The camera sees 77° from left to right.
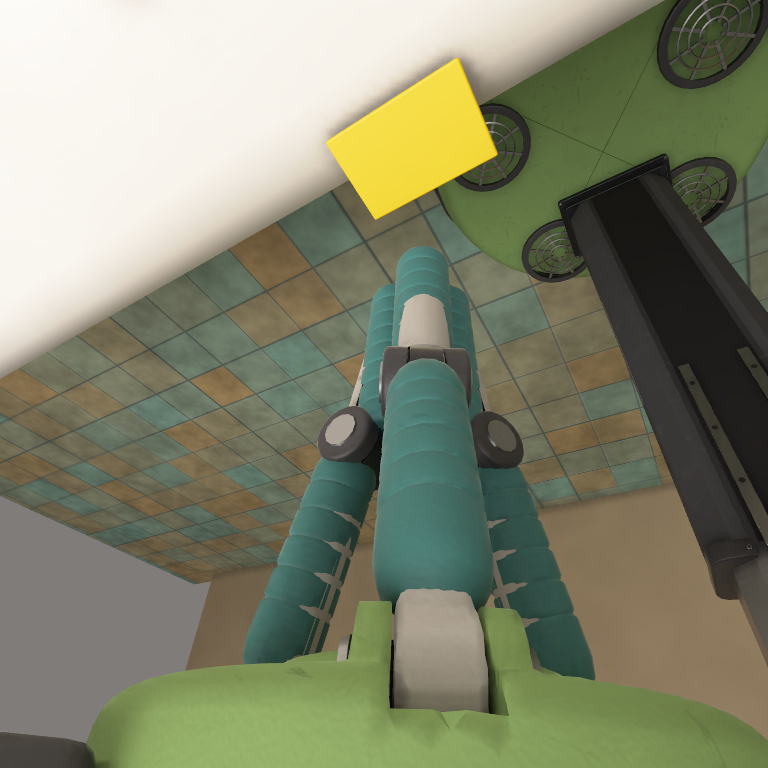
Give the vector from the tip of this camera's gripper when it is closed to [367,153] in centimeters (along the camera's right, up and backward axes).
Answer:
(-1.7, 7.7, -7.1)

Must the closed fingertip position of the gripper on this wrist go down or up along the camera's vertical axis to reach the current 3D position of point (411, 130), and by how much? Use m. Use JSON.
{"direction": "up", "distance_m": 0.083}

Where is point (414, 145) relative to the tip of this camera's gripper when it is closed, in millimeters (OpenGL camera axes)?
(3, 79, -68)

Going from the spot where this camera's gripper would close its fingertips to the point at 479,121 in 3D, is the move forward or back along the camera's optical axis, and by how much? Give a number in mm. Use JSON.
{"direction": "forward", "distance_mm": 60}

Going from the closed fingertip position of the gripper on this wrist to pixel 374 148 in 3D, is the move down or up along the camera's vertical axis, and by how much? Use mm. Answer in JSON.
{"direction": "up", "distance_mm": 78}

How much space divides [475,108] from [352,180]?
2.26 inches

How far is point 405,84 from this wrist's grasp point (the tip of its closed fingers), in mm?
113

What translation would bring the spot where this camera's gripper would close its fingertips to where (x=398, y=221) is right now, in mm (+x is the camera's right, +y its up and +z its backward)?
(25, 368, -1015)

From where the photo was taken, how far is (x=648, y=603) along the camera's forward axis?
1.708 meters

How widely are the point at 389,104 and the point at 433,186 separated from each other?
1.48 inches

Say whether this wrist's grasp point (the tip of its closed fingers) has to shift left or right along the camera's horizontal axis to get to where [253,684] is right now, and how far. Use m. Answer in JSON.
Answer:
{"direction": "left", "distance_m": 0.020}

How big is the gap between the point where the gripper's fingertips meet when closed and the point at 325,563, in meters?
0.069

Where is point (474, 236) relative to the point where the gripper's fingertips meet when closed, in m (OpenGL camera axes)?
(0.161, 0.259, -0.777)

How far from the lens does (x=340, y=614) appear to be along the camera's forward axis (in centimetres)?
231.7

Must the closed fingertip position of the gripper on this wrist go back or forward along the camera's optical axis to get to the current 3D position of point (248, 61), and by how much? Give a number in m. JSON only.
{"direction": "forward", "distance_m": 0.050}

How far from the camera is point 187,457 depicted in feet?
6.460

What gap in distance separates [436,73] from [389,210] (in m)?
0.057

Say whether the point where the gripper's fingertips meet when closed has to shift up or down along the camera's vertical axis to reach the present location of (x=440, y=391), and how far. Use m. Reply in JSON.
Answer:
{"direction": "down", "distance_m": 0.020}

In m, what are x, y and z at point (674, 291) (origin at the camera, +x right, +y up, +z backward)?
(0.369, 0.117, -0.609)

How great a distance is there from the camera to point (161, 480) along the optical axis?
6.956ft
